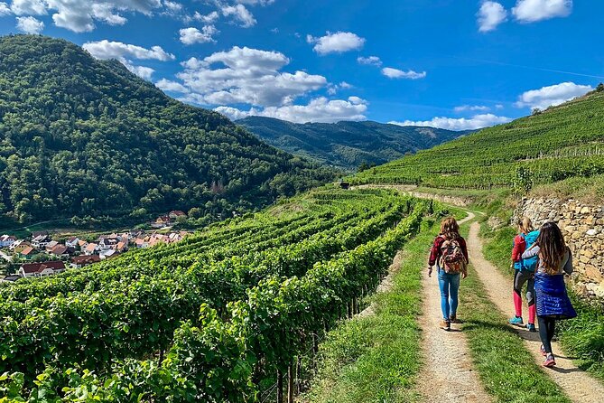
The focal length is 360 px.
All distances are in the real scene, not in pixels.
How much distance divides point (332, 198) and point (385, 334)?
5953cm

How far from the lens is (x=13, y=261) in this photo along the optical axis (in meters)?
66.8

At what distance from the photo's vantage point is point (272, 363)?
6418mm

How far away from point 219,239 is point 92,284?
25998mm

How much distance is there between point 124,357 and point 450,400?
23.6 feet

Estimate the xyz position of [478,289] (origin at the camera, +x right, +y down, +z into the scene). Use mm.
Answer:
(5645, 2808, 11375)

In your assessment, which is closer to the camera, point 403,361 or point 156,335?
point 403,361

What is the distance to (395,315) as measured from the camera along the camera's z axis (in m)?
8.86

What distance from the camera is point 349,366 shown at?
6719mm

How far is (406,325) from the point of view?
8.15 metres

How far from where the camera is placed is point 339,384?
243 inches

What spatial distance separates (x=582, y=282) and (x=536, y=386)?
5124 millimetres

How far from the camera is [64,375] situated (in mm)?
4441

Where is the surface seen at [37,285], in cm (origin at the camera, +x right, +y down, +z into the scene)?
(-1110, 351, 1497)

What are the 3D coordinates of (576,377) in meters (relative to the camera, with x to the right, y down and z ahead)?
(4.33, 2.77, 5.63)

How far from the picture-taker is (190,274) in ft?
36.4

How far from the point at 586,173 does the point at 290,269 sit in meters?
32.5

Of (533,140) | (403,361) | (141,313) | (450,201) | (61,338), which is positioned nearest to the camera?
(403,361)

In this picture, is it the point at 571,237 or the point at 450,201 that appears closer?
the point at 571,237

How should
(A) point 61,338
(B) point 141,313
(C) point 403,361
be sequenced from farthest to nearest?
(B) point 141,313 > (A) point 61,338 > (C) point 403,361

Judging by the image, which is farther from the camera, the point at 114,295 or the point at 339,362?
the point at 114,295

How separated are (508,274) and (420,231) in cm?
1611

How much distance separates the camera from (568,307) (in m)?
5.67
